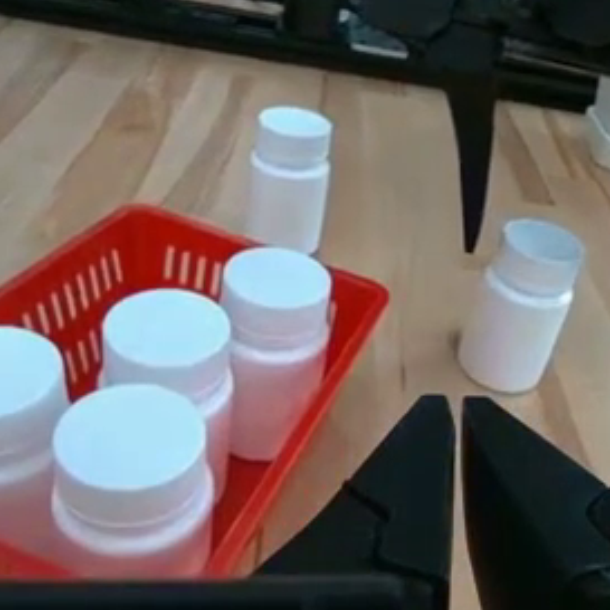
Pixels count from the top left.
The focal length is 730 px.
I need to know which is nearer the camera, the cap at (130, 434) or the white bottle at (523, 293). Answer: The cap is in front.
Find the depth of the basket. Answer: I'd estimate 11.5 inches.
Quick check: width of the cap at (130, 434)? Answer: Roughly 1.3 inches.
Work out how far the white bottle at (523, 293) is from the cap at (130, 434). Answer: They're about 6.9 inches apart.
